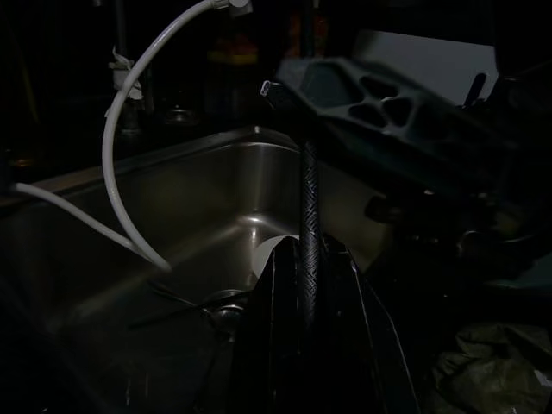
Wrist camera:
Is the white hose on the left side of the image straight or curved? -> The white hose is curved.
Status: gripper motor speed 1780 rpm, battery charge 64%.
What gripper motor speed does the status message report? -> The reported gripper motor speed is 1780 rpm.
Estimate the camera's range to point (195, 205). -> 589 millimetres.
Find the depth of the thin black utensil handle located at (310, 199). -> 93 millimetres.
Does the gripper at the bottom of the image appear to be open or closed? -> The gripper appears to be mostly closed, with its dark jaws close together.
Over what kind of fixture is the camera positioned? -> A metal sink, in dim light
